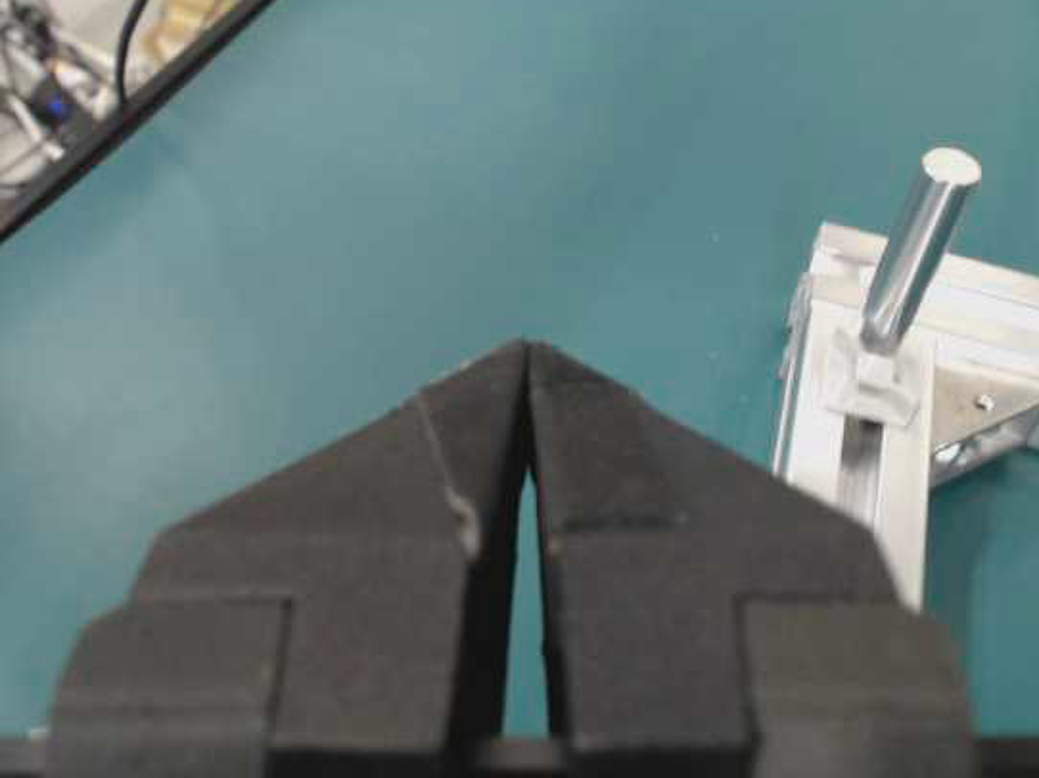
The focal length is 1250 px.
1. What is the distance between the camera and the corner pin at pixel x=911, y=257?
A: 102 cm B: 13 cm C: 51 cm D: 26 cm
D
